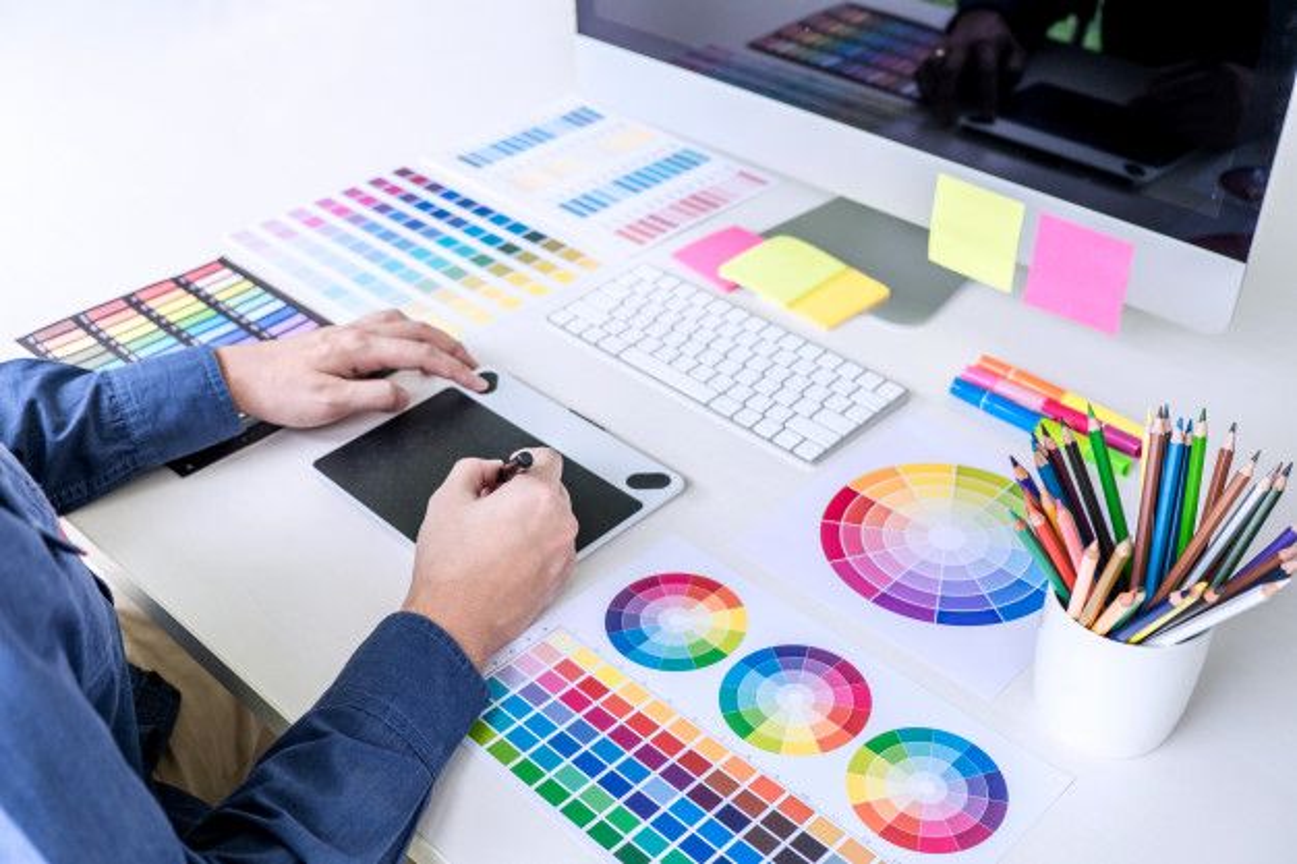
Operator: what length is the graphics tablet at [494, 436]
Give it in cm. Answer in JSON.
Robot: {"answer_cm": 25}
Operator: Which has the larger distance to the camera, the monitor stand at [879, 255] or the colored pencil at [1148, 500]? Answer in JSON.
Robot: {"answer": "monitor stand"}
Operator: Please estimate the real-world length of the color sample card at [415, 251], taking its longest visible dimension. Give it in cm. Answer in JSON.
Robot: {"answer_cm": 29}
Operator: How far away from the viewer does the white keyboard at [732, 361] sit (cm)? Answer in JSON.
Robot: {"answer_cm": 143}
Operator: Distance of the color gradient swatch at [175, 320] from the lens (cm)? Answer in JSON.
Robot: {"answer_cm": 151}
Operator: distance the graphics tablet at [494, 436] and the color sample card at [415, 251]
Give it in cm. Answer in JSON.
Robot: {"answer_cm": 27}
